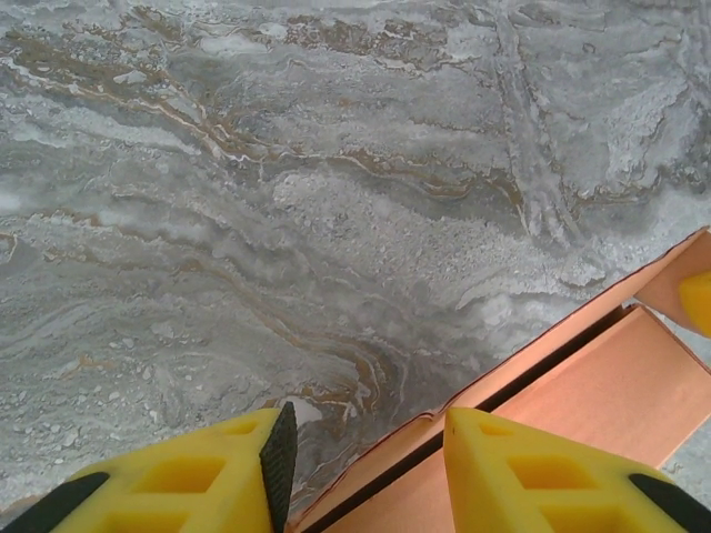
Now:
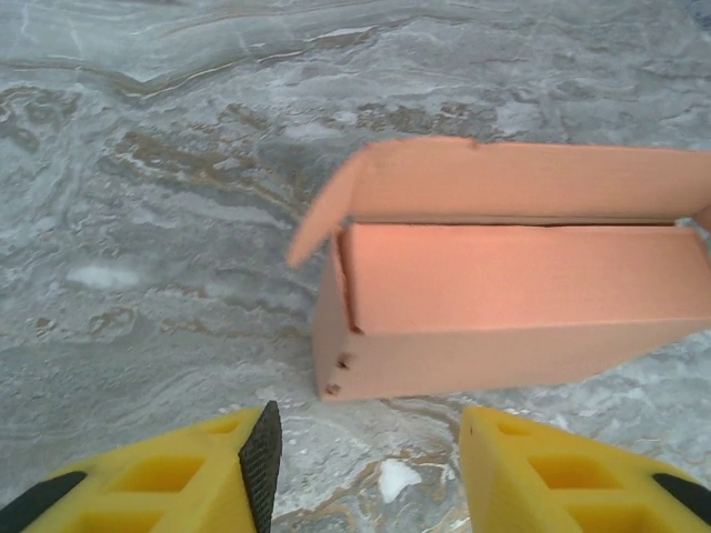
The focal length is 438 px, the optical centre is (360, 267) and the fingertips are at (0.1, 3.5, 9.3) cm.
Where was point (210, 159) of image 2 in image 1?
[110, 70]
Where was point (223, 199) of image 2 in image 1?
[124, 117]
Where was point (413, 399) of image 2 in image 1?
[321, 338]
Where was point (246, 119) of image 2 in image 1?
[155, 25]
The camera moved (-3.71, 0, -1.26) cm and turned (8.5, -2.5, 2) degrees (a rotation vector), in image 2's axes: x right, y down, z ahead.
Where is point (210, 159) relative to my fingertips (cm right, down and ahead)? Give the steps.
Match in image 1: (110, 70)
Lens distortion: small
Without the rotation = (110, 70) rotated by (-8.5, 2.5, -2) degrees = (141, 155)
Shift in x = 141 − 210 = -69 px
Pixels from centre = 141 − 360 = -219 px
Depth = (focal length × move right − pixels from centre × move ahead) ÷ shift = (438 × (-3.71) − (-219) × (-1.26)) ÷ (-69) = (-1624.98 − 275.94) ÷ (-69) = -1900.92 ÷ (-69) = 27.5 cm
Right of the camera = (x − centre x) × depth ÷ focal length = (210 − 360) × 27.5 ÷ 438 = -9.4 cm
Down from the camera = (y − centre y) × depth ÷ focal length = (159 − 267) × 27.5 ÷ 438 = -6.8 cm
Offset = (right, down, depth) − fingertips = (-9.4, -6.8, 27.5) − (0.1, 3.5, 9.3) = (-9.5, -10.3, 18.2) cm
Between the fingers? no
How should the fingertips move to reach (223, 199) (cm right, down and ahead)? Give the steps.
Match in image 1: (124, 117)
Lens distortion: small
Without the rotation = (124, 117) rotated by (-8.5, 2.5, -2) degrees = (152, 196)
Shift in x = 152 − 223 = -71 px
Pixels from centre = 152 − 360 = -208 px
Depth = (focal length × move right − pixels from centre × move ahead) ÷ shift = (438 × (-3.71) − (-208) × (-1.26)) ÷ (-71) = (-1624.98 − 262.08) ÷ (-71) = -1887.06 ÷ (-71) = 26.6 cm
Right of the camera = (x − centre x) × depth ÷ focal length = (223 − 360) × 26.6 ÷ 438 = -8.3 cm
Down from the camera = (y − centre y) × depth ÷ focal length = (199 − 267) × 26.6 ÷ 438 = -4.1 cm
Offset = (right, down, depth) − fingertips = (-8.3, -4.1, 26.6) − (0.1, 3.5, 9.3) = (-8.4, -7.6, 17.3) cm
Between the fingers? no
